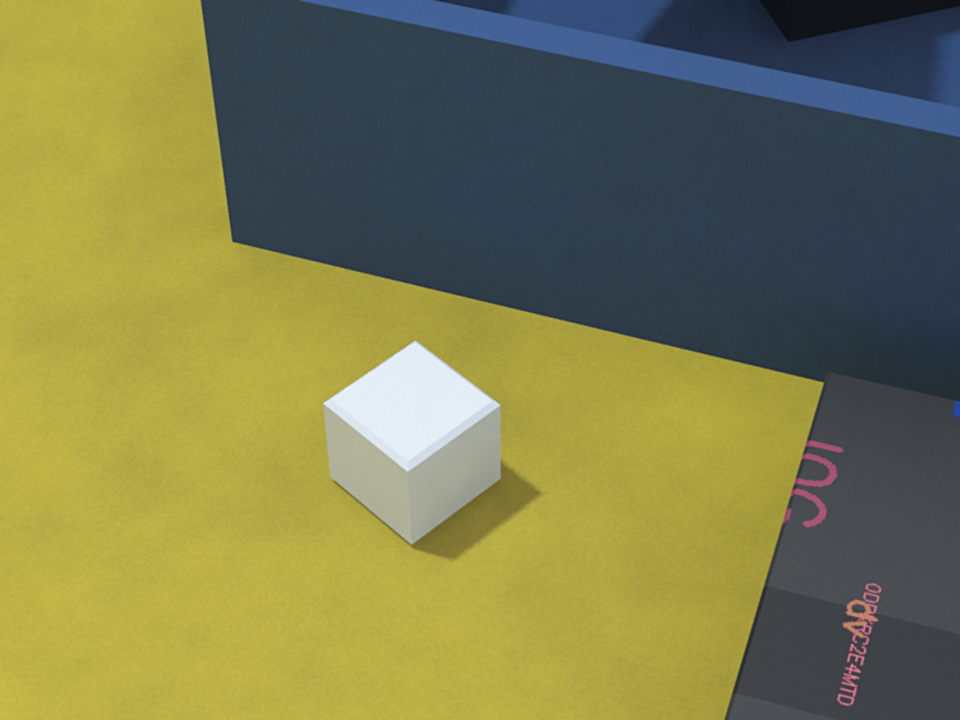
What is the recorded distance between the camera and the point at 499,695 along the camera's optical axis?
0.40 metres

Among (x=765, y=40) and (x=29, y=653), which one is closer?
(x=29, y=653)

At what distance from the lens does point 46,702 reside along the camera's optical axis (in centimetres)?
39.9

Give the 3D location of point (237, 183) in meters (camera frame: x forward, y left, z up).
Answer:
(0.473, 0.055, 0.040)

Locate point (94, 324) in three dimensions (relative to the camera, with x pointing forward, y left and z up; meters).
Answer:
(0.469, 0.087, 0.008)

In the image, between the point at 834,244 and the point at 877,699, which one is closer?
the point at 877,699

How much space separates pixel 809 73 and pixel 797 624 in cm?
19.4

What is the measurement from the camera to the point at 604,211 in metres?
0.44

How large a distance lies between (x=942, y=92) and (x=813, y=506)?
16.6cm

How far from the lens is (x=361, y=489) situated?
427mm

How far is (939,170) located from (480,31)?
0.10 m

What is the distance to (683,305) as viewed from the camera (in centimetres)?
45.3

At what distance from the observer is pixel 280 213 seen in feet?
1.56

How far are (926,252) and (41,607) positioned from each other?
0.19m

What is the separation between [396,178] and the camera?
455 mm

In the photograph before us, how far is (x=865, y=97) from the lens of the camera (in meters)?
0.41

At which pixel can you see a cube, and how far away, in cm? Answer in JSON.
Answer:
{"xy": [413, 441], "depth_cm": 41.0}

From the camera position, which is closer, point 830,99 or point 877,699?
point 877,699
